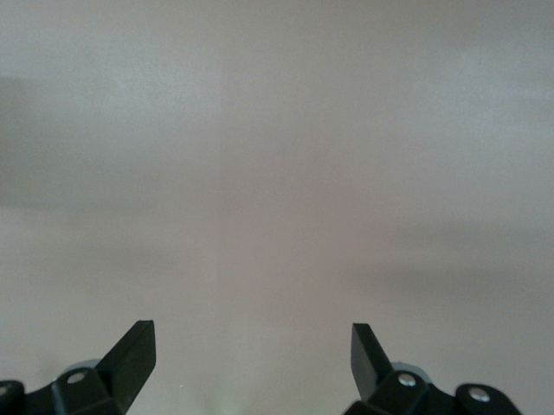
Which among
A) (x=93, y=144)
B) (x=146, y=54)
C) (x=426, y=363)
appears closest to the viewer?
(x=146, y=54)

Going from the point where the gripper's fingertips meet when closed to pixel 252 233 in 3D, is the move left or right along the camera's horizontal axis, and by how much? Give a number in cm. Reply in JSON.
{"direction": "left", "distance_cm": 3.4}

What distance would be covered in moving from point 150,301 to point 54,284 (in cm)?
18.1

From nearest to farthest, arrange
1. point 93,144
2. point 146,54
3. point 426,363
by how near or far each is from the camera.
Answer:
point 146,54
point 93,144
point 426,363

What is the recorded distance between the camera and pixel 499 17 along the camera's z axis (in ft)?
1.548

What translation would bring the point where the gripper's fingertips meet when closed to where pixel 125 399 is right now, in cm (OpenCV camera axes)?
(-4.6, 1.1, -4.1)

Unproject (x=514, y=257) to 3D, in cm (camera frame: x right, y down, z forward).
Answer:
(38.2, 7.9, 53.8)

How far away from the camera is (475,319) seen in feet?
1.851

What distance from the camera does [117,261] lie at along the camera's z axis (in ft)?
1.939

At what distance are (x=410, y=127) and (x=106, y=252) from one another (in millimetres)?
551

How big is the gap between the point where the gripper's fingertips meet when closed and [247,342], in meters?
0.480

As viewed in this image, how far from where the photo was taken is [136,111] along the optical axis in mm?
535

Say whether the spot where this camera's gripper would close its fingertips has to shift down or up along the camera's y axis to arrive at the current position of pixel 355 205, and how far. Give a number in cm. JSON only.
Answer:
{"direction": "up", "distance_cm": 6.5}

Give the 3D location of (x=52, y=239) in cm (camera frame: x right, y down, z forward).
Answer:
(-40.4, 5.4, 59.1)

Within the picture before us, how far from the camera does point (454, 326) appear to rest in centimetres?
56.9

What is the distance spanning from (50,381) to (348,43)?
821 mm

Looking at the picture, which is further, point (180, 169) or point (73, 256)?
point (73, 256)

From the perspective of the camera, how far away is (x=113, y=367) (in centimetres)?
11.3

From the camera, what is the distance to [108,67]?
1.721 feet

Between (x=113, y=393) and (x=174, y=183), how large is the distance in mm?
468

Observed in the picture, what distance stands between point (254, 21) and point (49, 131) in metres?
0.382

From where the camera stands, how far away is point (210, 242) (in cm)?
57.1

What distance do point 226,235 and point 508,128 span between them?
47.1 cm

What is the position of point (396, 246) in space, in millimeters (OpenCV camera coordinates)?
(192, 63, 549)

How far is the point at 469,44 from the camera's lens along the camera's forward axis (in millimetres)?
481

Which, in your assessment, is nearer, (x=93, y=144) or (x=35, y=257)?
(x=93, y=144)

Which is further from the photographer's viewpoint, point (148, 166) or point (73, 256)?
point (73, 256)
